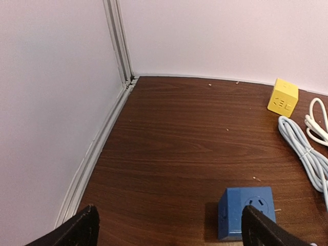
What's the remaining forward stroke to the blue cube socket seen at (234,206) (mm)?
roughly 56 millimeters
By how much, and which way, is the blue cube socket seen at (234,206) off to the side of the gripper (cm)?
7.2 centimeters to the right
